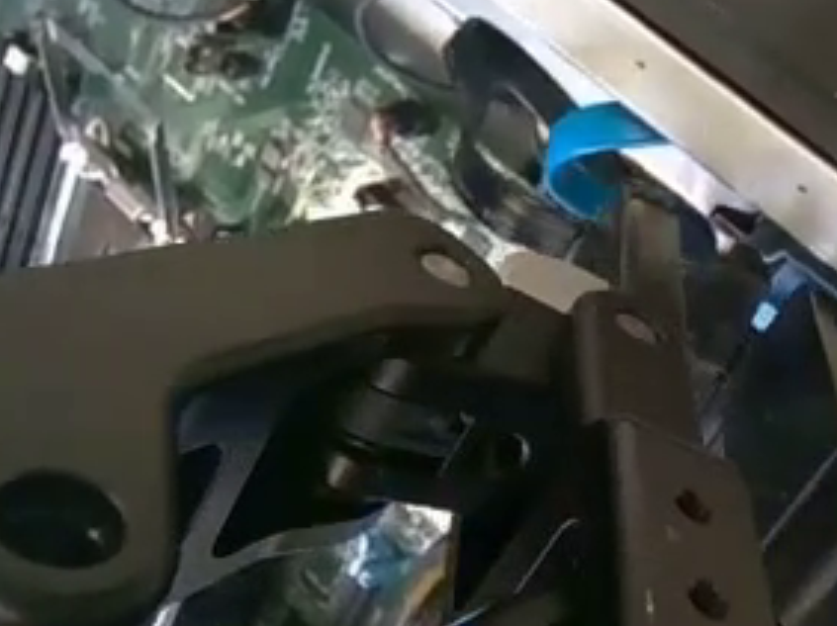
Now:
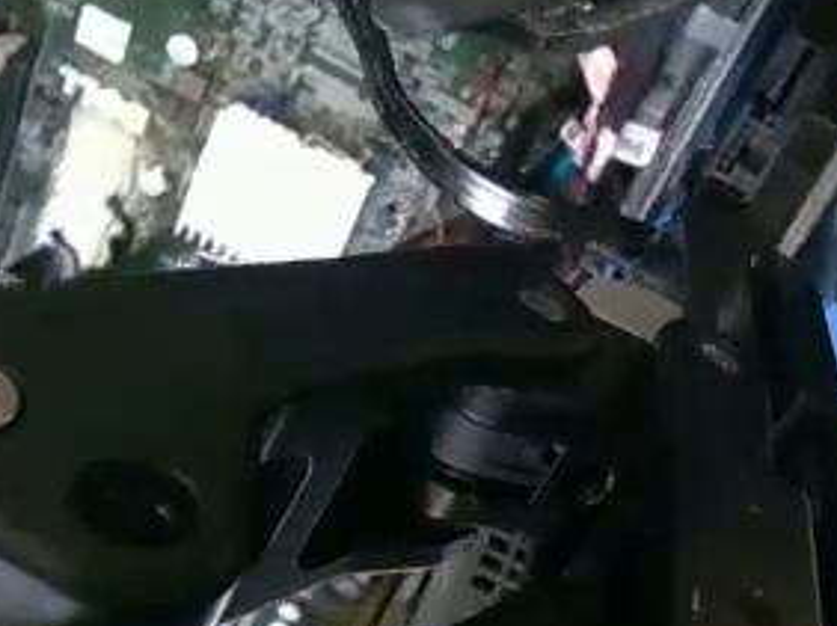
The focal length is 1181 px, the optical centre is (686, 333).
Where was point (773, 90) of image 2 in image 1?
hidden
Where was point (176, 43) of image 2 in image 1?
hidden
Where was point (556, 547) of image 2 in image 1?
on the gripper
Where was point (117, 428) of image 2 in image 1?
on the gripper
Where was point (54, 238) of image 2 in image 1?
hidden
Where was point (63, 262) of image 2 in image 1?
hidden
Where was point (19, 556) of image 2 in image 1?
on the gripper
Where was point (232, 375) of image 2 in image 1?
on the gripper
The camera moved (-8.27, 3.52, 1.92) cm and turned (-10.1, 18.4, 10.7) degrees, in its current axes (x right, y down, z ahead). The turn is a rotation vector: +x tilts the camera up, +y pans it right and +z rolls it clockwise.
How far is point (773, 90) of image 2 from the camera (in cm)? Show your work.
Same point in image 1: hidden, so can't triangulate
Depth: about 17.2 cm
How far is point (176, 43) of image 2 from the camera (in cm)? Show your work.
Same point in image 1: hidden, so can't triangulate
Depth: about 31.2 cm
